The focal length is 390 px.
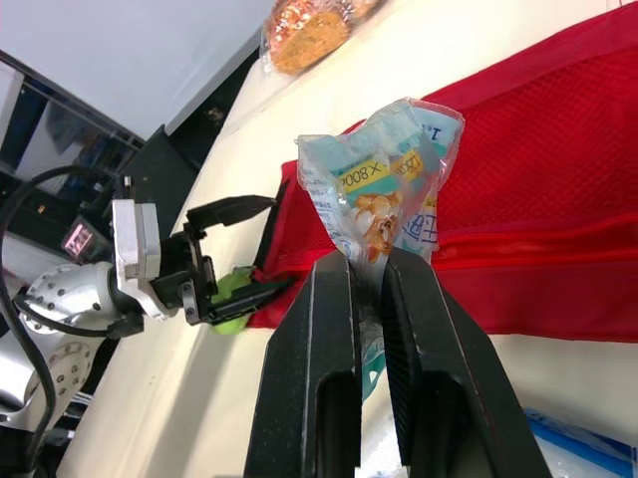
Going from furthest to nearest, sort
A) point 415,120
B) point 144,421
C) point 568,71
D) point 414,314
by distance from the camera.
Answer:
point 144,421
point 568,71
point 415,120
point 414,314

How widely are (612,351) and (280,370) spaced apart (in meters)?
0.141

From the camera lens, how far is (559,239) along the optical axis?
0.543ft

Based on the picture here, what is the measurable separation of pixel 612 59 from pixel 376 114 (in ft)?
0.555

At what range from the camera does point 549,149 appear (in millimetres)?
193

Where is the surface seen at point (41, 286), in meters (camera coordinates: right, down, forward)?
(-0.209, 0.035, 0.290)

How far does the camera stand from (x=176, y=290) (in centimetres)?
28.2

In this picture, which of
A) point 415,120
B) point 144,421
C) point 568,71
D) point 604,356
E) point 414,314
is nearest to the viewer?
point 414,314

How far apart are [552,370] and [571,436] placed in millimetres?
26

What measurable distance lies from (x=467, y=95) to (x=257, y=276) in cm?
21.4

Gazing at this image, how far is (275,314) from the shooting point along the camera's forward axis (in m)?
0.310

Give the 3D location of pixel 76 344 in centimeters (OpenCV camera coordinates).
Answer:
(-18.4, 7.9, 29.2)

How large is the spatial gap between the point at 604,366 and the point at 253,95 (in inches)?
26.46

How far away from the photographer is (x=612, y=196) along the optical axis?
0.160 m

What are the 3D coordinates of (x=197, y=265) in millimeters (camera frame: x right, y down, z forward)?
(-93, 19, 298)

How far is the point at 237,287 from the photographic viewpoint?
12.70 inches

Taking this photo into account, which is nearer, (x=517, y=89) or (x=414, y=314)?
(x=414, y=314)

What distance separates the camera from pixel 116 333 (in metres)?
0.293

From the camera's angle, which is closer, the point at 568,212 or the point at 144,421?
the point at 568,212

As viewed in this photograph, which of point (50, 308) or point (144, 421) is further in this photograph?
point (144, 421)

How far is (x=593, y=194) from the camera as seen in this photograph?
16.6 cm

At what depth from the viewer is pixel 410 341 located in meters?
0.063

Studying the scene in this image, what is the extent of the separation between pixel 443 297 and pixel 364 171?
32 millimetres
